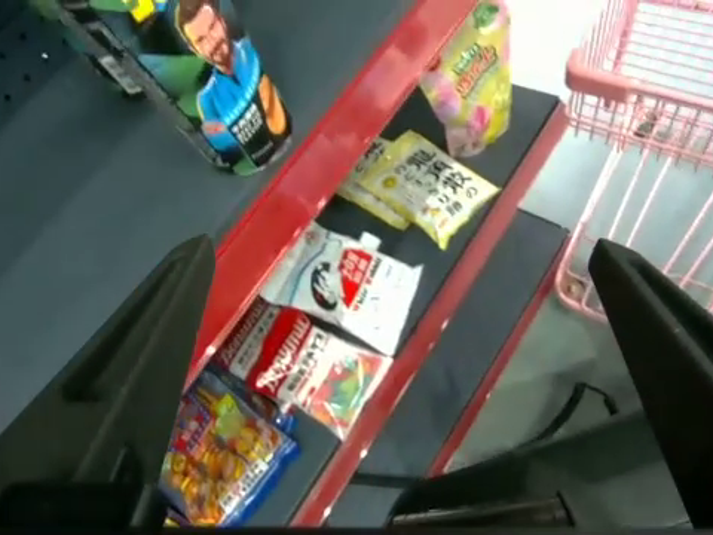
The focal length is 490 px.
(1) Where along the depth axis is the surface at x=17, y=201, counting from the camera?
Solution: 399 mm.
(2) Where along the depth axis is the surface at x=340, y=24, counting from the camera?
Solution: 374 mm.
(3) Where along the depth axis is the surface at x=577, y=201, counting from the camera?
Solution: 1156 mm.
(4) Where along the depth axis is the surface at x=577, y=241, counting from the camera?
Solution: 1078 mm.
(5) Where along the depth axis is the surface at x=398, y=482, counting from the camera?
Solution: 979 mm.
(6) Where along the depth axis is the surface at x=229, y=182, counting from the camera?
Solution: 327 mm.
